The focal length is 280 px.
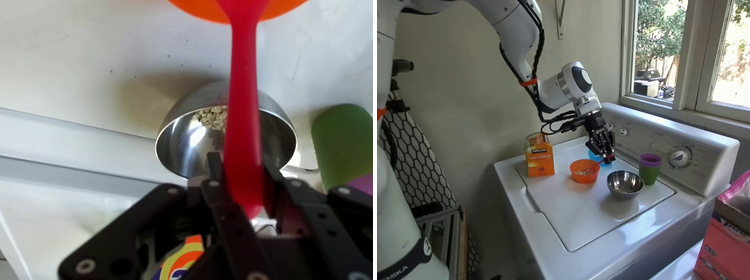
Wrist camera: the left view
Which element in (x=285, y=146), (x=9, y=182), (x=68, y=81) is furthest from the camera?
(x=9, y=182)

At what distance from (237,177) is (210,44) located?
0.13m

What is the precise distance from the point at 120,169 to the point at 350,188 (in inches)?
12.36

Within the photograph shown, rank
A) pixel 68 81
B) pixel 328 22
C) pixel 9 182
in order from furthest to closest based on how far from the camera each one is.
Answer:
1. pixel 9 182
2. pixel 68 81
3. pixel 328 22

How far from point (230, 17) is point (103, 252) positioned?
126 millimetres

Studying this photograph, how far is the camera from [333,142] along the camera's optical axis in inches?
10.43

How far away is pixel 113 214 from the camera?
1.663 feet

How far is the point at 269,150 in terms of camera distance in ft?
0.88

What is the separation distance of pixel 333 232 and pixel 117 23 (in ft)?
0.68

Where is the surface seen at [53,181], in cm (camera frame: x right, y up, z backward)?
(-20.6, -6.5, -44.0)

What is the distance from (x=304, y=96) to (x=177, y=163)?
139 mm

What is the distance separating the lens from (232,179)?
0.469 feet

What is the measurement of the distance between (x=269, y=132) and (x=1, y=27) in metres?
0.24

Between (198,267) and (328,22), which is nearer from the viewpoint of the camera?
(198,267)

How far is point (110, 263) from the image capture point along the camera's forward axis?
82 millimetres

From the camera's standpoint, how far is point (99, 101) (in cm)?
29.3

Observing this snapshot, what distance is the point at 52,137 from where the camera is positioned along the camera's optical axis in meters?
0.34

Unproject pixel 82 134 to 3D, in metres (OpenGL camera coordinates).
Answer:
(-0.124, 0.007, -0.338)

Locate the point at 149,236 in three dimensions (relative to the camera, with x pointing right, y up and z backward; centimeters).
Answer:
(-1.3, -3.3, -9.8)

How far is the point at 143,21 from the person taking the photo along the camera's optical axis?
0.22m

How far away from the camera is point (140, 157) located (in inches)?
14.56

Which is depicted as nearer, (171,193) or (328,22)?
(171,193)
